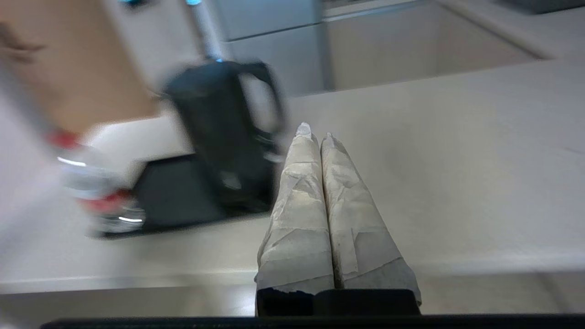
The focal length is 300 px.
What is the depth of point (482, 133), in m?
0.61
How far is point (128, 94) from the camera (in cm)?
259.9
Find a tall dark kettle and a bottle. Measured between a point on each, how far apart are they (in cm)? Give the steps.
Tall dark kettle: pixel (234, 146), depth ~ 50.6 cm
Bottle: pixel (92, 183), depth ~ 50.8 cm
Offset across the image ~ 25.7 cm
Depth offset = 50.8 - 50.6 = 0.2 cm
Total distance = sqrt(offset across the image**2 + depth offset**2) = sqrt(25.7**2 + 0.2**2) = 25.7 cm
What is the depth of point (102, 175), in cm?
50.9
